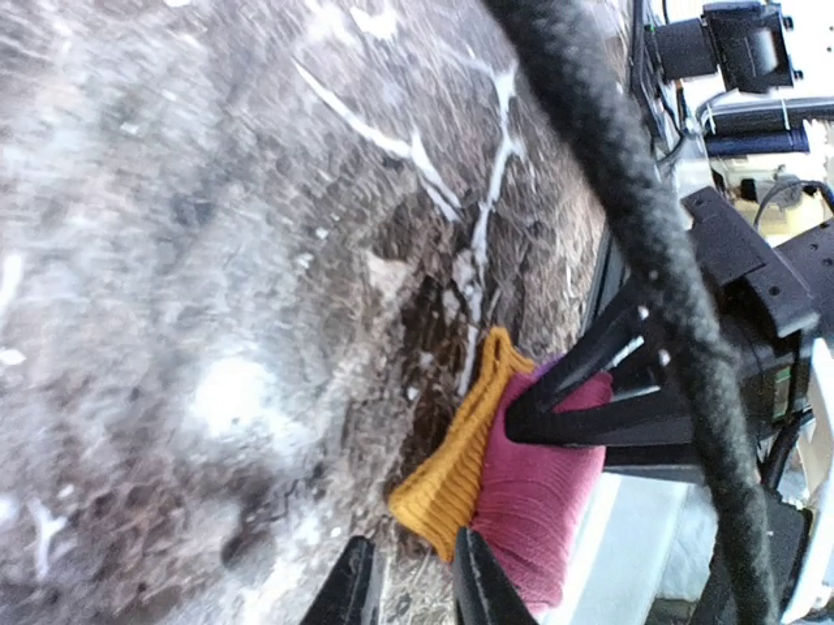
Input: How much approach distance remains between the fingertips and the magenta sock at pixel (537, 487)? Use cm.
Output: Estimated 3.7 cm.
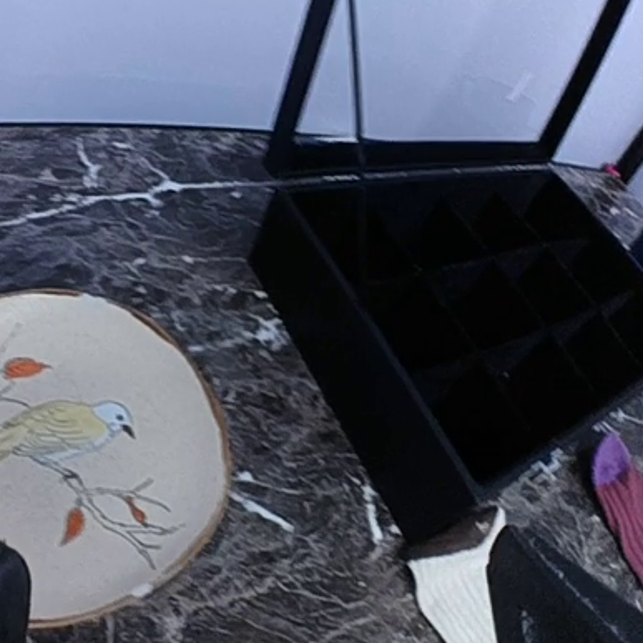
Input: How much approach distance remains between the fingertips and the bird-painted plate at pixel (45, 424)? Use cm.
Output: Estimated 17.7 cm.
